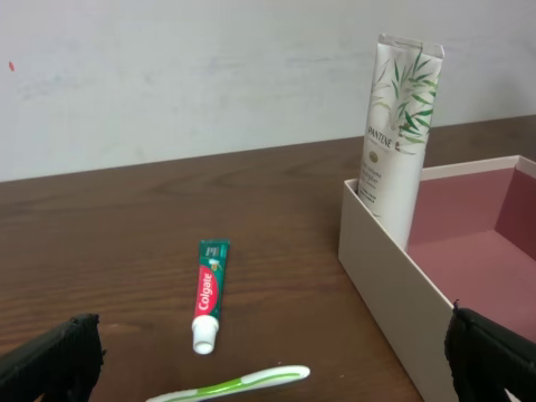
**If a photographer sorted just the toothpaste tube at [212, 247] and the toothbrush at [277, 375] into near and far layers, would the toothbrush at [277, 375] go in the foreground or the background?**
the foreground

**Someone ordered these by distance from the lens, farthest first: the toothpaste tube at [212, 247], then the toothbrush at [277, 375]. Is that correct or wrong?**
correct

